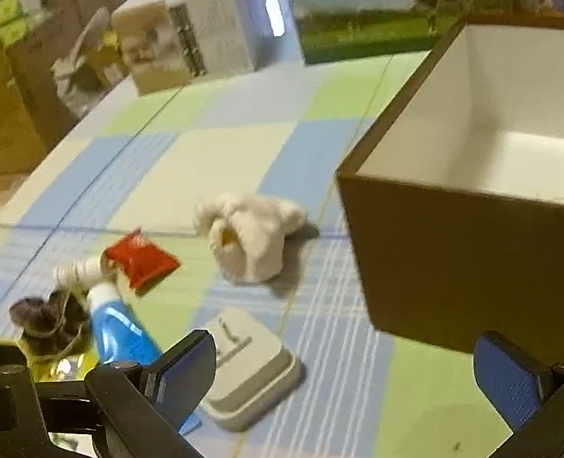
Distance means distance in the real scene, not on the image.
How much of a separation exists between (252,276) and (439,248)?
16.8 centimetres

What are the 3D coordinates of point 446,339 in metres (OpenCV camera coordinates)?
(0.094, 0.065, 0.279)

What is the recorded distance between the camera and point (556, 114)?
15.37 inches

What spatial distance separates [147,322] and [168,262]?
59 millimetres

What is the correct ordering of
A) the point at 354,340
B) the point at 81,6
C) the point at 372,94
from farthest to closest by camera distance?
the point at 81,6 → the point at 372,94 → the point at 354,340

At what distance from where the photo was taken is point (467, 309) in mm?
253

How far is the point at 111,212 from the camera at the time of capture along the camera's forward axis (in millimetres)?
504

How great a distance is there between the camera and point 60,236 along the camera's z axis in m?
0.498

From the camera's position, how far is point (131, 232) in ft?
1.427

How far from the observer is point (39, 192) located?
58.5 cm

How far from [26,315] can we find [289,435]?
0.219 meters

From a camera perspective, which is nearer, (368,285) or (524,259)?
(524,259)

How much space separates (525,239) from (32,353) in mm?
343

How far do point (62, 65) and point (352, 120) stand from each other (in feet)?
3.235

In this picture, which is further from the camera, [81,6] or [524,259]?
[81,6]

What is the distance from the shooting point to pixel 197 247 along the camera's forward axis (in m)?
0.428

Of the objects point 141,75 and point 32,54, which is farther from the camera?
point 32,54

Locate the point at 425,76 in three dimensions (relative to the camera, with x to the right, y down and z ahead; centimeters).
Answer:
(9.4, -10.2, 31.8)

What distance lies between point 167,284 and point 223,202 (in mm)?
92

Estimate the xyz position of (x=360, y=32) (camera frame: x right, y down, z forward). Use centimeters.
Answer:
(9.5, -24.9, 60.6)

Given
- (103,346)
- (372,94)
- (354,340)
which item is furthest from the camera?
(372,94)

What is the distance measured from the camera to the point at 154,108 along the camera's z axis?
671 mm

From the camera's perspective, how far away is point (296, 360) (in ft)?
0.984
